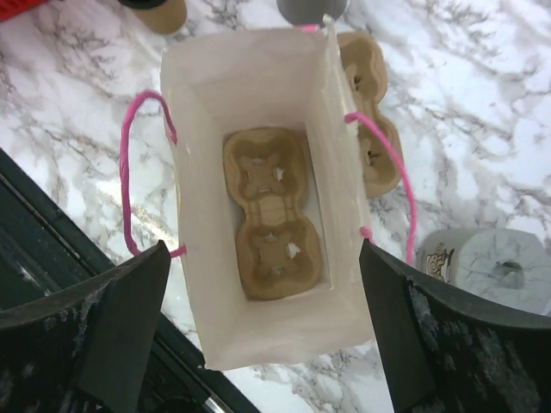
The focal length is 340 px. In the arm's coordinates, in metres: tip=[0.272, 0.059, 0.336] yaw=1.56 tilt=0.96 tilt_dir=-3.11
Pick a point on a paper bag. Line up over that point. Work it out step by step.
Paper bag: at (232, 82)
Spot straight below the gripper: (286, 243)
Gap right in the picture: about -0.040 m
Gap up in the picture: about 0.141 m
Picture right, in the arm's axes = (cos(yaw), sin(yaw)) = (cos(1.56), sin(1.56)) = (0.011, 1.000)
Picture up, in the arm's axes = (-sin(yaw), cos(yaw)) = (-1.000, 0.011)
Move = gap right * picture right + gap up * picture up = -0.040 * (0.011, 1.000) + 0.141 * (-1.000, 0.011) = (-0.141, -0.038) m
Goal = tip + move = (0.272, 0.059) + (-0.141, -0.038) = (0.131, 0.021) m
Length of the move = sqrt((-0.141)^2 + (-0.038)^2) = 0.146 m
Already lined up (within 0.02 m)? 0.146 >= 0.02, so no
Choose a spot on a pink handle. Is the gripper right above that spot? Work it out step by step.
Pink handle: at (353, 116)
Spot straight below the gripper: (286, 243)
Gap right in the picture: about 0.052 m
Gap up in the picture: about 0.085 m
Picture right, in the arm's axes = (cos(yaw), sin(yaw)) = (cos(1.56), sin(1.56)) = (0.011, 1.000)
Picture up, in the arm's axes = (-sin(yaw), cos(yaw)) = (-1.000, 0.011)
Move = gap right * picture right + gap up * picture up = 0.052 * (0.011, 1.000) + 0.085 * (-1.000, 0.011) = (-0.084, 0.053) m
Goal = tip + move = (0.272, 0.059) + (-0.084, 0.053) = (0.188, 0.112) m
Length of the move = sqrt((-0.084)^2 + 0.053^2) = 0.099 m
Lined up (within 0.02 m)? 0.099 >= 0.02, so no
